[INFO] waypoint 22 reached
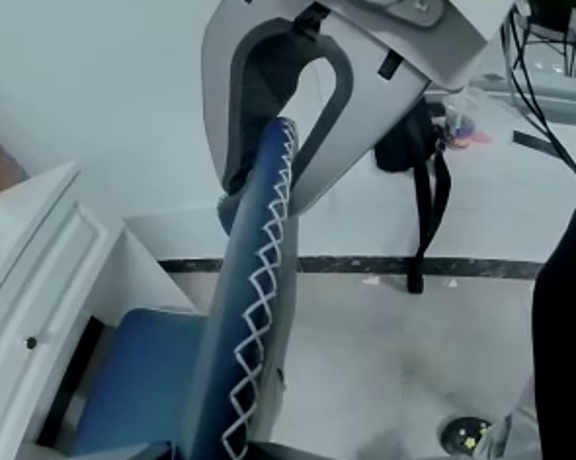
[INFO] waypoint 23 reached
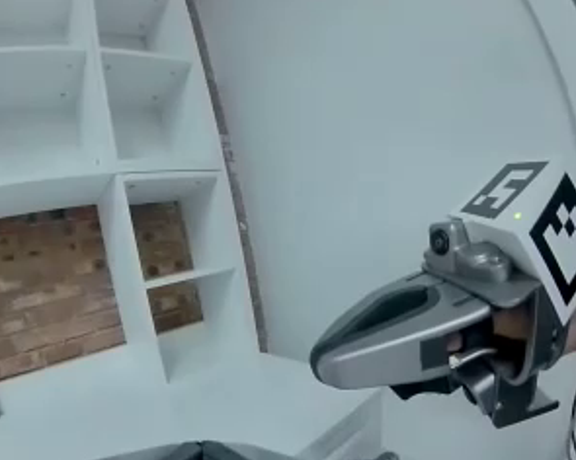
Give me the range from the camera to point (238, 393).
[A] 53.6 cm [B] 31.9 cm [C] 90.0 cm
A
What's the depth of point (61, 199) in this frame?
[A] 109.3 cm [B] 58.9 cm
B
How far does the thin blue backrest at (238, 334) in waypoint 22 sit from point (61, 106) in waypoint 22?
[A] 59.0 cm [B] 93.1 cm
B
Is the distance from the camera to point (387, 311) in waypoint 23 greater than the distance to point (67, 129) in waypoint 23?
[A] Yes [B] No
B
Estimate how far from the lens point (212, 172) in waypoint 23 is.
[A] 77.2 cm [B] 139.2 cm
A
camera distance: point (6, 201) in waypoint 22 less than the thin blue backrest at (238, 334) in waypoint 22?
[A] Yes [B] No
B
